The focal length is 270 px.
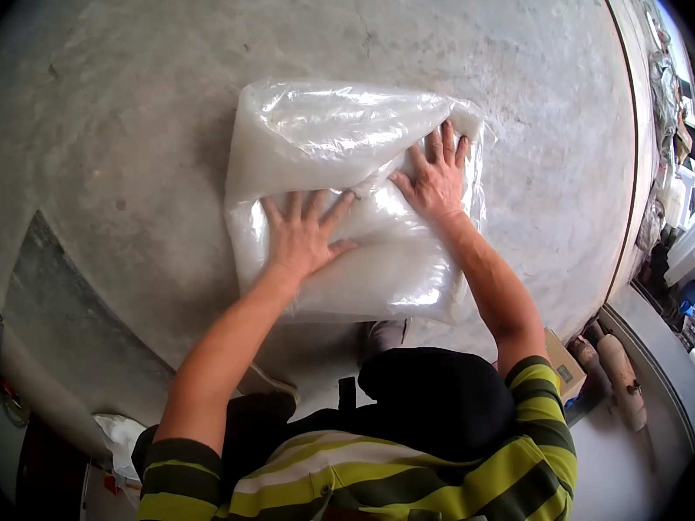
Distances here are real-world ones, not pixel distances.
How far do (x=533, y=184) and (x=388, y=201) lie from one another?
0.388m

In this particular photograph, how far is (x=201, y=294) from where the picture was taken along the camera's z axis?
0.477m

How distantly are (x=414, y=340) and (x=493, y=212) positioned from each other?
14.90 inches

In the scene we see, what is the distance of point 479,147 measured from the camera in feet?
1.382

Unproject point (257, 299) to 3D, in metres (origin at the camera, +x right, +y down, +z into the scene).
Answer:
(-0.130, 0.057, 0.368)

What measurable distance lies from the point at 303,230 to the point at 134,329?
512 mm

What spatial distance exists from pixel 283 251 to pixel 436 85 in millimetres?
384

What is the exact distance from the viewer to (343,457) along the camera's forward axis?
218mm

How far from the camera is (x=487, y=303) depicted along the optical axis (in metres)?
0.374

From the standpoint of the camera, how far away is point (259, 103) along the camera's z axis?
26.6cm

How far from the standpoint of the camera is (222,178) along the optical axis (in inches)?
14.90

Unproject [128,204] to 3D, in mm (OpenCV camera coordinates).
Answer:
(-399, -101, 357)

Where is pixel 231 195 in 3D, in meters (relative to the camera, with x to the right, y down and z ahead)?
(-0.173, -0.097, 0.362)

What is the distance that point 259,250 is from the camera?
1.411 ft

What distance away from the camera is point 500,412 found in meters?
0.223

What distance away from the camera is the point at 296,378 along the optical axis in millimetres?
690

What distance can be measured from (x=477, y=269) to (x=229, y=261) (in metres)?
0.427

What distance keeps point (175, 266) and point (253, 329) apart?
23.8cm
